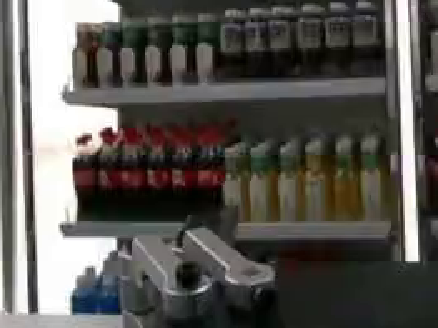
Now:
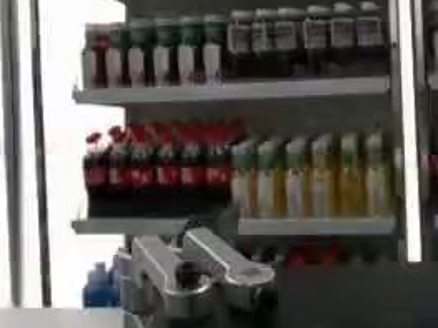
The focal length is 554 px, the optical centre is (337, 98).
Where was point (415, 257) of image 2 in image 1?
[413, 259]
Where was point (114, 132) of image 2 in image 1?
[104, 133]
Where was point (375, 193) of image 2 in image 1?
[370, 197]
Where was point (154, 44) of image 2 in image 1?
[145, 43]
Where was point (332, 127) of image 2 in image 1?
[328, 129]
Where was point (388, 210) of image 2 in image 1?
[384, 214]
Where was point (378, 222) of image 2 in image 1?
[373, 226]
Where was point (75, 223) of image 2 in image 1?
[64, 226]
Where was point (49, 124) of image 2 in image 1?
[35, 124]
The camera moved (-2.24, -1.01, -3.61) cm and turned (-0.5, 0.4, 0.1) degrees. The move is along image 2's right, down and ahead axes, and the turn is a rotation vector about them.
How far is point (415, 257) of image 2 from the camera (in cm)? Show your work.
Match in image 1: (413, 259)
Lens distortion: small
Corrected for the turn = (413, 259) rotated by (0.5, -0.4, -0.1) degrees = (409, 253)
Shift in x = 409 − 415 = -6 px, too small to triangulate
Estimated depth ≈ 130.3 cm
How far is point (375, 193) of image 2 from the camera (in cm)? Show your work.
Match in image 1: (370, 197)
Lens distortion: small
Corrected for the turn = (370, 197) rotated by (0.5, -0.4, -0.1) degrees = (366, 192)
Shift in x = 366 − 375 = -9 px, too small to triangulate
Estimated depth ≈ 141.6 cm
